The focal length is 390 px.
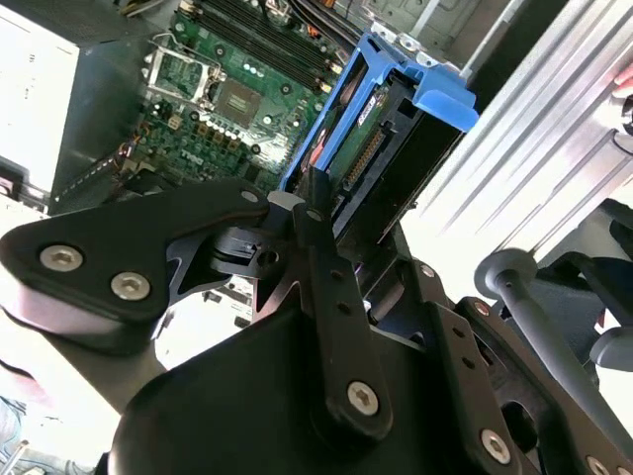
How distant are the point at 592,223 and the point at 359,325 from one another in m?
1.06

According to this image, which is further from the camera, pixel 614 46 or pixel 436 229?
pixel 436 229

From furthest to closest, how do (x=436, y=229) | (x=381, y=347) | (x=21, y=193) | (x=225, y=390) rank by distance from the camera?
(x=436, y=229), (x=21, y=193), (x=381, y=347), (x=225, y=390)

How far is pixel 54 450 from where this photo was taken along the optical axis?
2.15 metres

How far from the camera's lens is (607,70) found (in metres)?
0.40

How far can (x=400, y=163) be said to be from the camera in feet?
0.43

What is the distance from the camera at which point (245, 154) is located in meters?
0.45

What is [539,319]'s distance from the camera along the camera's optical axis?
1.499 ft

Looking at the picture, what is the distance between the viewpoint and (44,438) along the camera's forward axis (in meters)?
2.10

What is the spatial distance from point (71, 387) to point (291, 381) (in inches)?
1.44

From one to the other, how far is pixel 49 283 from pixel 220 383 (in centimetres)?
3.2

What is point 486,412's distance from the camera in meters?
0.07

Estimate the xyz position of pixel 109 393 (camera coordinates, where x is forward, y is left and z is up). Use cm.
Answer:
(6.2, 3.3, -2.5)

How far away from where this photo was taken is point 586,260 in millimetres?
894

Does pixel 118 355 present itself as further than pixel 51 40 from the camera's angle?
No

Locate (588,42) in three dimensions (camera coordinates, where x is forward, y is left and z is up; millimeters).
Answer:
(383, -271, 191)

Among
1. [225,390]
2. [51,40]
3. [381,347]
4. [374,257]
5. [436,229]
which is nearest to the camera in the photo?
[225,390]

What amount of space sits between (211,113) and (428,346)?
392mm

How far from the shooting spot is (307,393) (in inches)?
2.68

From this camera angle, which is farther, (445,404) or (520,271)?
(520,271)

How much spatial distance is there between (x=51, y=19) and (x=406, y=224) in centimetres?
40.4

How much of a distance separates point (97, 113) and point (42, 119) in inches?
2.00

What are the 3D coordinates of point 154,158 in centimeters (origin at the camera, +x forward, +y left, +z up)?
(45.2, 18.6, 8.8)
